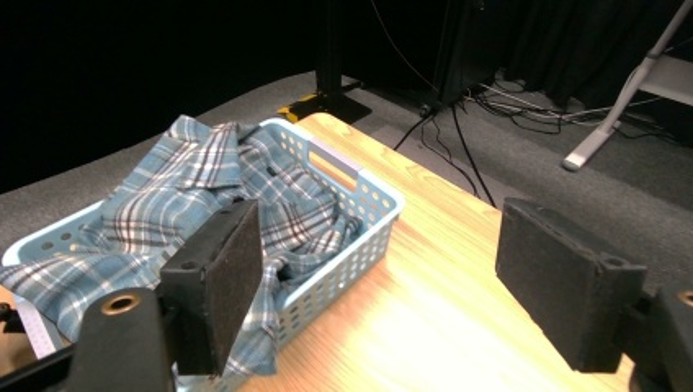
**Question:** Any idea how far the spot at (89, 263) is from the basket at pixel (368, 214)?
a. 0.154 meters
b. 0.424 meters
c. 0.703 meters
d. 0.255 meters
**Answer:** d

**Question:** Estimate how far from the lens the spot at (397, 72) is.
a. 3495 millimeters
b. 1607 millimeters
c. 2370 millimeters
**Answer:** b

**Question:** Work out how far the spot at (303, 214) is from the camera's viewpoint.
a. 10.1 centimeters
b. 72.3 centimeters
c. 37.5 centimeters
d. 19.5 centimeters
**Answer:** c

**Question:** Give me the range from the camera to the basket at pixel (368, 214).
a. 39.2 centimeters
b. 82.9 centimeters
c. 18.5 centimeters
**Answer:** a

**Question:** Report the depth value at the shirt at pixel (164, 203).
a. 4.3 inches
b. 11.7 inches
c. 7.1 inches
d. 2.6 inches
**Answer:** b

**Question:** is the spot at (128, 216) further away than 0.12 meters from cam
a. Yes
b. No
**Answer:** a

